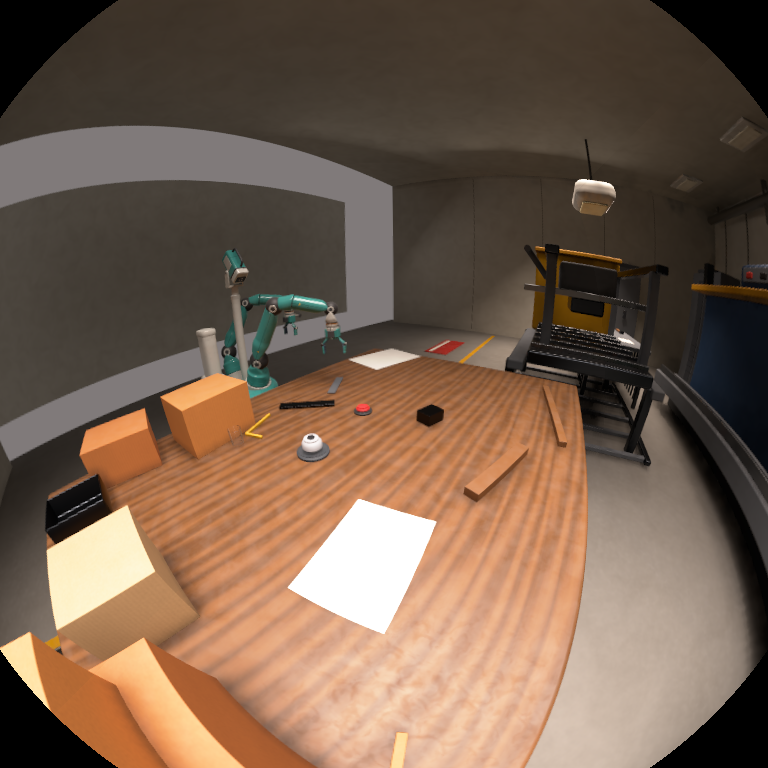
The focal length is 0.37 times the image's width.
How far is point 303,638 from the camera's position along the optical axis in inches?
13.83

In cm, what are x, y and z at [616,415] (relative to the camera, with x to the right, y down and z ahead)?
(282.1, 38.2, 258.7)

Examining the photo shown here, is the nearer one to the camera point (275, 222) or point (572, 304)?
point (572, 304)

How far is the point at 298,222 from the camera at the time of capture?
8.09 meters

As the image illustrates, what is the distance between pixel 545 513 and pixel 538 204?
738.2 cm

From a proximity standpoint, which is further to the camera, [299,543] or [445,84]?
[445,84]

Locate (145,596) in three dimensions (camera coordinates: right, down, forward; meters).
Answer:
(-0.401, 0.357, 0.250)

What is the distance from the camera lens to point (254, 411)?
1209 millimetres

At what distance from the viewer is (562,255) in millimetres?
3290

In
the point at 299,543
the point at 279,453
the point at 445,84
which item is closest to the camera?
the point at 299,543

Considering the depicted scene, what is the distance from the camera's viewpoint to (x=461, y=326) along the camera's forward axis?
24.545 ft

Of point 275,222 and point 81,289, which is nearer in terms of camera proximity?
point 81,289

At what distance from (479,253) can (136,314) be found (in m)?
8.70

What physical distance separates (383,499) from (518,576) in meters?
0.41

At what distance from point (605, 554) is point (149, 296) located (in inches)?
335.93

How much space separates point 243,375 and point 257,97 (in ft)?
13.32

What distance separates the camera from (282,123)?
119.30 inches

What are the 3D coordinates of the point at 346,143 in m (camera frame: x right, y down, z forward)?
(-0.745, -4.775, 4.125)

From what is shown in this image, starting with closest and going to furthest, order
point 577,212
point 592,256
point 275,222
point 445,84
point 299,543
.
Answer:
1. point 299,543
2. point 445,84
3. point 592,256
4. point 577,212
5. point 275,222

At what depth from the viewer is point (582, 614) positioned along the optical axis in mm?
831

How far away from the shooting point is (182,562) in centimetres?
45.6

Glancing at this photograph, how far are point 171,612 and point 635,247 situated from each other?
27.037 ft

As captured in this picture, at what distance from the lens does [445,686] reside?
10.31 inches
